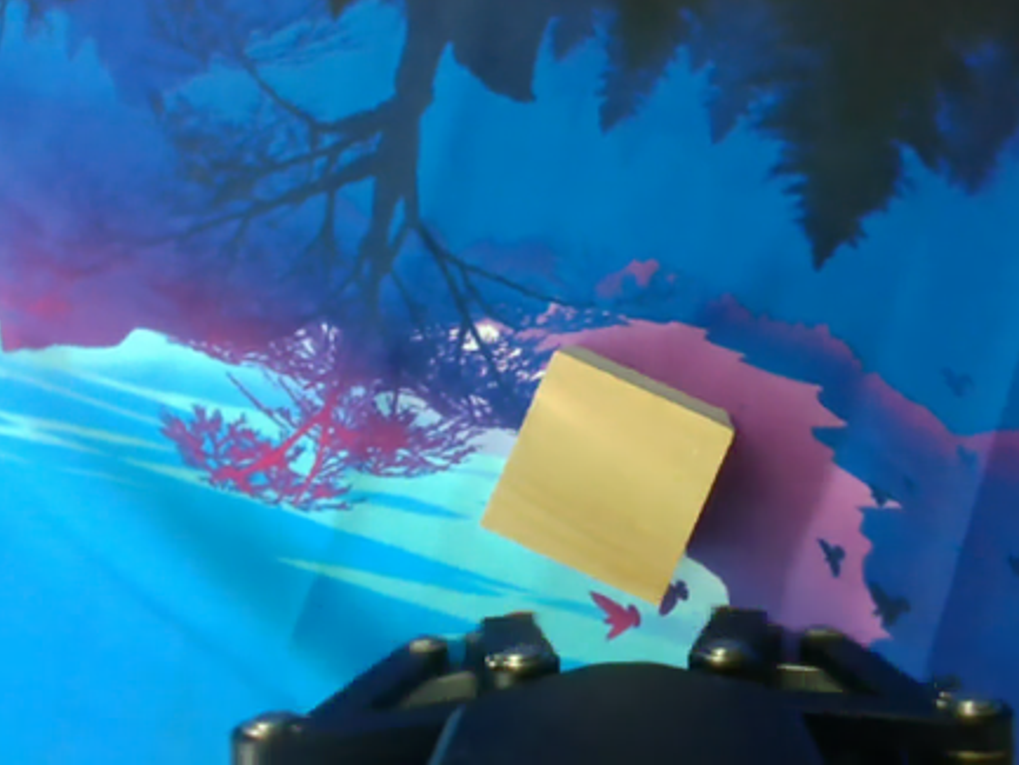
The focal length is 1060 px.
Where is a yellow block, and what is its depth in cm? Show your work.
Pixel: (622, 446)
Endpoints: (520, 433), (699, 512)
Size in the image = sqrt((699 - 520)^2 + (512 - 433)^2) = 196 px
True size: about 5.9 cm
Depth = focal length * true size / size in the image = 1060 * 5.9 / 196 = 31.9 cm
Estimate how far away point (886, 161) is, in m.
0.373
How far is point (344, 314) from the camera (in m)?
0.380
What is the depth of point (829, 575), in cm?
37.4
